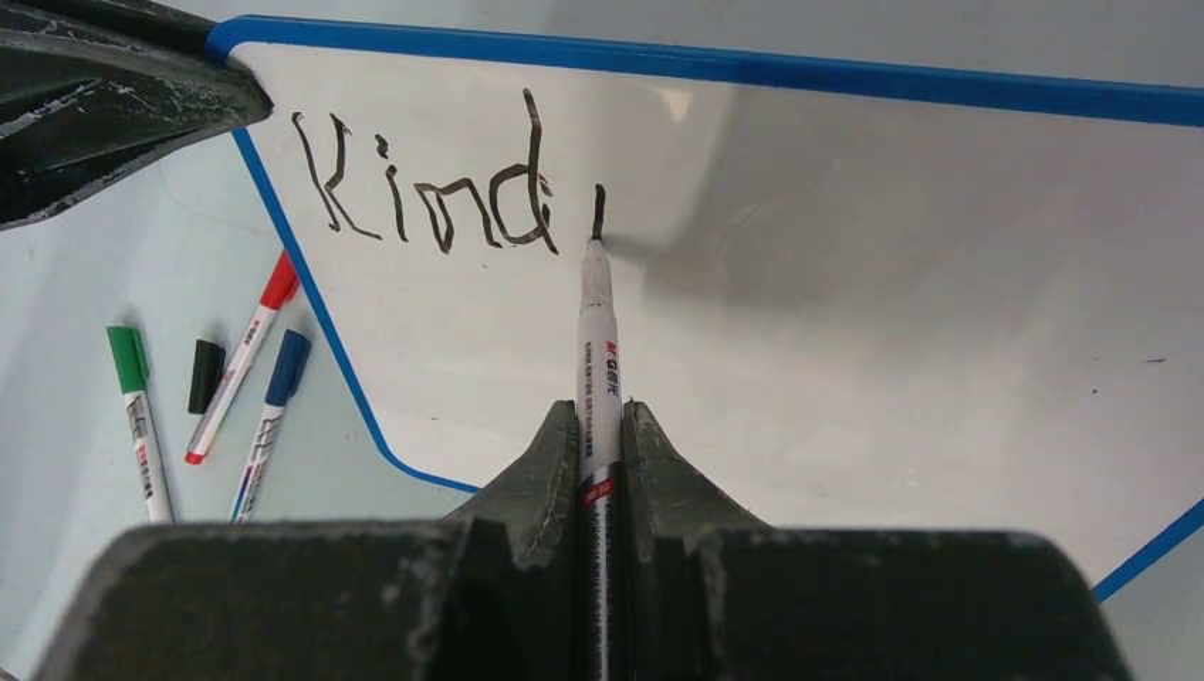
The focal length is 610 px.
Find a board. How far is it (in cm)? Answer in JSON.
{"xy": [905, 237], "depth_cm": 15.1}
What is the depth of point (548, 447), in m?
0.109
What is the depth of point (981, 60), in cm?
28.7
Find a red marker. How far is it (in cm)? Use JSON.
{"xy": [281, 284], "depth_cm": 34.1}
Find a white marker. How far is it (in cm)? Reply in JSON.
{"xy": [122, 334], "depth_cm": 35.8}
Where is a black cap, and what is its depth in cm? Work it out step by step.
Location: (210, 355)
Opposite edges: (202, 413), (211, 343)
Span in pixels = sqrt((211 - 202)^2 + (413 - 343)^2) = 71 px
Physical span: about 4.0 cm
Depth = focal length * physical span / span in pixels = 610 * 4.0 / 71 = 34.4 cm
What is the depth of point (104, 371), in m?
0.368
